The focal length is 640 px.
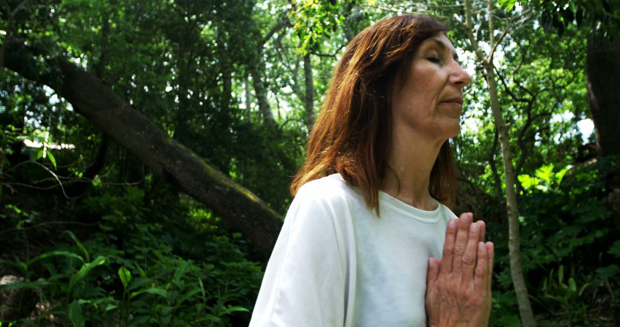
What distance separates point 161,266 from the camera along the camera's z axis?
5719 mm

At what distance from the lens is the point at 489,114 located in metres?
9.64

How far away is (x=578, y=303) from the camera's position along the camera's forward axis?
667 cm

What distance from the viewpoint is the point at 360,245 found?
142 centimetres

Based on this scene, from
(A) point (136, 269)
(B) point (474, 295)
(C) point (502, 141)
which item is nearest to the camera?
(B) point (474, 295)

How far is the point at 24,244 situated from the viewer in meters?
7.13

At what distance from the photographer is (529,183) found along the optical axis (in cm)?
880

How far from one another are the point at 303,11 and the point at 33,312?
3.81 meters

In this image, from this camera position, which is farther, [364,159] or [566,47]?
[566,47]

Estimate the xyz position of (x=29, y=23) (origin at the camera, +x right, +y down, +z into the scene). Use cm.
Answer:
(-339, -169, 773)

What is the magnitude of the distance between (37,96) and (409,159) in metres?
8.02

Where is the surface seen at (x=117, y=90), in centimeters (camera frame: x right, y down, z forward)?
(-277, -105, 920)

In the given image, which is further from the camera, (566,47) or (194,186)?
(566,47)

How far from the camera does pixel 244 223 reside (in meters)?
7.82

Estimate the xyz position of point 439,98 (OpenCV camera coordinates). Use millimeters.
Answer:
(325, -164, 1608)

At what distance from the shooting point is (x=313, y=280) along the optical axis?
4.25 ft

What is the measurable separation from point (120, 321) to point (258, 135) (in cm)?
589

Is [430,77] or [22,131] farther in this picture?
[22,131]

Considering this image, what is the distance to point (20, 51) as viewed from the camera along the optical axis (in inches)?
296

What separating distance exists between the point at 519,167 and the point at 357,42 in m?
6.41

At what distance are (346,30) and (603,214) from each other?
5012 millimetres

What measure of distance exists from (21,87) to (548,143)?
326 inches

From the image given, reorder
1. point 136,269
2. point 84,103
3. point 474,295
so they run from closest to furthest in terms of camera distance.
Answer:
point 474,295, point 136,269, point 84,103
